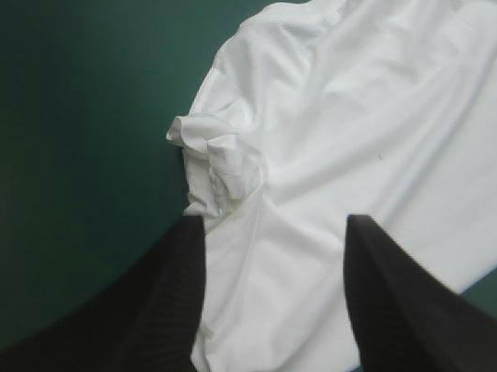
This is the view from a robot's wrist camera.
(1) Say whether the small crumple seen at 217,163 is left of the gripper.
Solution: yes
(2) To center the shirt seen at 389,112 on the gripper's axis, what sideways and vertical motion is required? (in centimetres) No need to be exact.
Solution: 11 cm to the right and 7 cm down
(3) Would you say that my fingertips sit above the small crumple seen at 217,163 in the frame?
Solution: no
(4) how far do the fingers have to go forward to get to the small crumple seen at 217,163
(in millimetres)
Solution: 217 mm
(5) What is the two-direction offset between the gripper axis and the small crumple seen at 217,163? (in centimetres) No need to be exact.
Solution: 4 cm to the left and 8 cm down
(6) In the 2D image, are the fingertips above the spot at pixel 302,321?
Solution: yes
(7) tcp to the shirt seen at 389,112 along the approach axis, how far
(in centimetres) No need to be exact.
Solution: 31 cm
